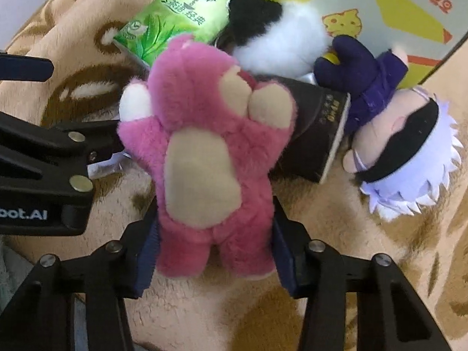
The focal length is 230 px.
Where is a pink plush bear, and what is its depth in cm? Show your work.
Position in the image: (212, 133)
Edge pixels: (125, 148), (271, 170)
Apparent size = √((271 − 125)² + (170 − 148)²) = 148 px
Actual size ≈ 6.4 cm
Depth = focal length × actual size ÷ apparent size = 230 × 6.4 ÷ 148 = 9.9 cm
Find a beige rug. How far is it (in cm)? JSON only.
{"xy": [348, 231], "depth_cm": 12.0}
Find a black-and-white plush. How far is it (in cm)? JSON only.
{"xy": [276, 30], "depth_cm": 11.2}
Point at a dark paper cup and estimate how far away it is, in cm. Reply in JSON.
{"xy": [314, 137], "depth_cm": 10.2}
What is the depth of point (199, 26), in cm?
13.0
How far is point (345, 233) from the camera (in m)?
0.119
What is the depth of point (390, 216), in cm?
11.6
